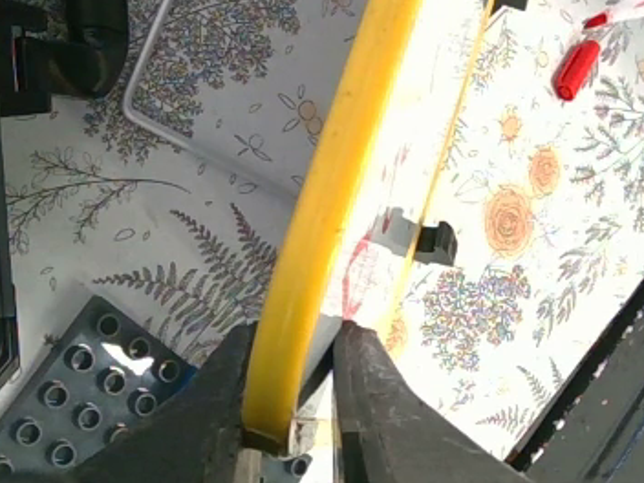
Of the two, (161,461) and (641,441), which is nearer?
(161,461)

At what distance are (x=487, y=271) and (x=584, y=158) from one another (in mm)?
107

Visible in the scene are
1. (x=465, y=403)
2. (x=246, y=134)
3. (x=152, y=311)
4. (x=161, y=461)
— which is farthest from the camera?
(x=465, y=403)

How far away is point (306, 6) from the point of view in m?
0.36

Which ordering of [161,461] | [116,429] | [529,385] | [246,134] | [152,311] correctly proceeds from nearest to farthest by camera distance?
[161,461]
[116,429]
[152,311]
[246,134]
[529,385]

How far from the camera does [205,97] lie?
0.33 metres

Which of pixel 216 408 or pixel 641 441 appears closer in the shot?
pixel 216 408

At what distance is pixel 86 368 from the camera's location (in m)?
0.30

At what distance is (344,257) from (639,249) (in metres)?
0.46

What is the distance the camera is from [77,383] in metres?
0.30

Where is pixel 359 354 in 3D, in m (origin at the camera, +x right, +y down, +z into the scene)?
(0.006, 0.017, 0.120)

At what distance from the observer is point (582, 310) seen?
1.587 ft

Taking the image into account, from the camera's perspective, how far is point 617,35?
0.50m

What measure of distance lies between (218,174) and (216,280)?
0.05 m

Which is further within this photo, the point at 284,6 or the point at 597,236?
the point at 597,236

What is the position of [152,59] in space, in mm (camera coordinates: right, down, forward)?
(-69, -74, 320)

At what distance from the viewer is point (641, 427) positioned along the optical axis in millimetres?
520

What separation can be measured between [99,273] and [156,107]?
0.07 m

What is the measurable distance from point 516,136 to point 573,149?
5.0 centimetres

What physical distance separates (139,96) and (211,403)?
24.0cm

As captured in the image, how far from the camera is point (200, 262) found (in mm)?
335

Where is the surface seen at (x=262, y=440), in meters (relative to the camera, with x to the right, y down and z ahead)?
(-0.008, 0.026, 0.102)

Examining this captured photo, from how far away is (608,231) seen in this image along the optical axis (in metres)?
0.50
